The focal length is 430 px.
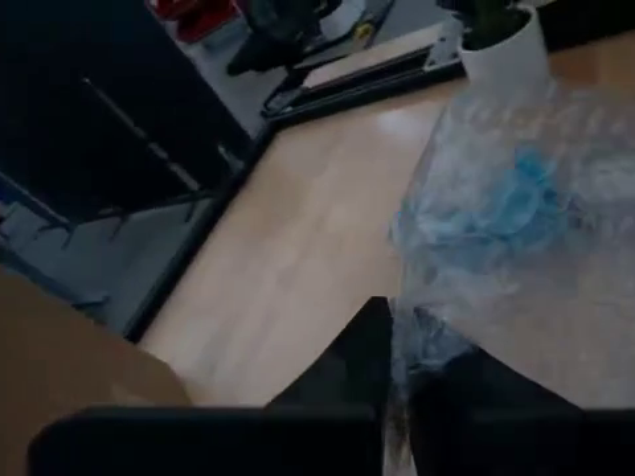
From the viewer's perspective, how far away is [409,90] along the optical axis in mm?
574

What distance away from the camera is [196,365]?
44.0 cm

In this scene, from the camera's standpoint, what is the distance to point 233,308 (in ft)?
1.54

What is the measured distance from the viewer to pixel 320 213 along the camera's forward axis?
0.50m

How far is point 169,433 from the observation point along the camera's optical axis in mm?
35

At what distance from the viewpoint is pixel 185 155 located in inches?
83.25

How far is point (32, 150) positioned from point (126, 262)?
81.0 cm

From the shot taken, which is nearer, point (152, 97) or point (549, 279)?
point (549, 279)

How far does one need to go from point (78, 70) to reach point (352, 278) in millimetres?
1991

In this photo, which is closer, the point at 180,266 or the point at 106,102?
the point at 180,266

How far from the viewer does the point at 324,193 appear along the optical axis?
52.2 cm

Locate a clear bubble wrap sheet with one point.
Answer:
(584, 266)

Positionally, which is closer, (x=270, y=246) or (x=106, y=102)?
(x=270, y=246)

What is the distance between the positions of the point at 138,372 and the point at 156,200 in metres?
2.20

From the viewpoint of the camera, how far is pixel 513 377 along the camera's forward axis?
64mm

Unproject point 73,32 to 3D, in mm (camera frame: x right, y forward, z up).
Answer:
(-970, 1773, 820)

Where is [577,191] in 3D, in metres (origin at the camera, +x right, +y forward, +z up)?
(0.186, 0.292, 0.034)

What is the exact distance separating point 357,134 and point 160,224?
81.88 inches
